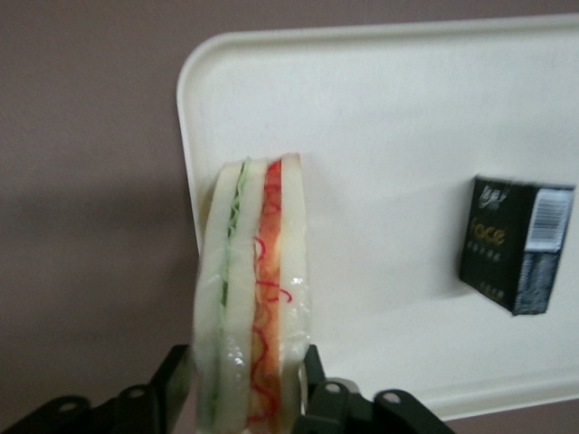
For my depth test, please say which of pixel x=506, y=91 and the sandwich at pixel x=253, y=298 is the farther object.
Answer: Pixel x=506, y=91, I'd say.
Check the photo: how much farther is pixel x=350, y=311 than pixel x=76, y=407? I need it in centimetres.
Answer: Something like 13.9 centimetres.
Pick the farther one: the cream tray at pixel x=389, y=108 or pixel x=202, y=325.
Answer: The cream tray at pixel x=389, y=108, it's more distant.
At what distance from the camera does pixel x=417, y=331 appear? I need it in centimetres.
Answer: Around 24.8 centimetres.
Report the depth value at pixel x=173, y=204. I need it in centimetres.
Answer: The camera is 21.4 centimetres from pixel x=173, y=204.
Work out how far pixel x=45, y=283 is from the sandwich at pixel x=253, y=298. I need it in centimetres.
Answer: 15.7 centimetres or so.
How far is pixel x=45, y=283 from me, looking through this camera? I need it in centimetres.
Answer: It's about 21.4 centimetres away.
